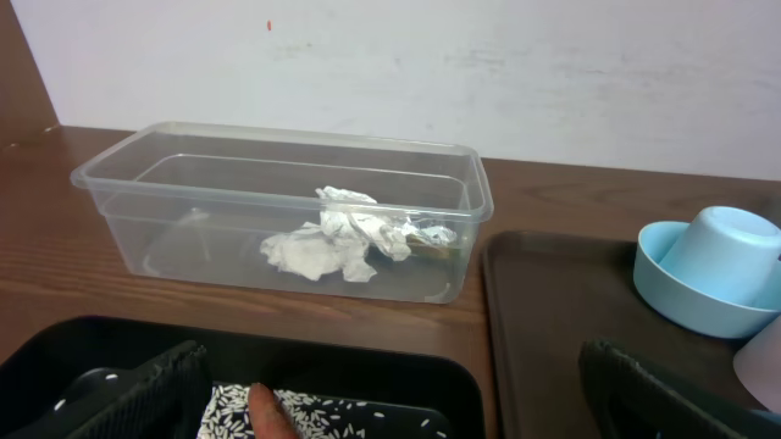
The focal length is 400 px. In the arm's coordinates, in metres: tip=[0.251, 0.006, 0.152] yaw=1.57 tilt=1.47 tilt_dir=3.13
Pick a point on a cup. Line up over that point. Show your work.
Cup: at (720, 260)
Where the gripper would land: below the image
Gap right in the image ≈ 0.262 m
Gap up in the image ≈ 0.179 m
Image right, in the arm's axes = (cos(yaw), sin(yaw)) = (cos(1.57), sin(1.57)) = (0.001, 1.000)
Image up, in the arm's axes = (-sin(yaw), cos(yaw)) = (-1.000, 0.001)
Move = gap right × image right + gap up × image up = 0.262 × (0.001, 1.000) + 0.179 × (-1.000, 0.001) = (-0.179, 0.262) m
Target = tip + move = (0.251, 0.006) + (-0.179, 0.262) = (0.072, 0.268) m
Distance to move = √((-0.179)² + 0.262²) = 0.317 m
Lined up to begin with (within 0.02 m)? 0.317 ≥ 0.02, so no
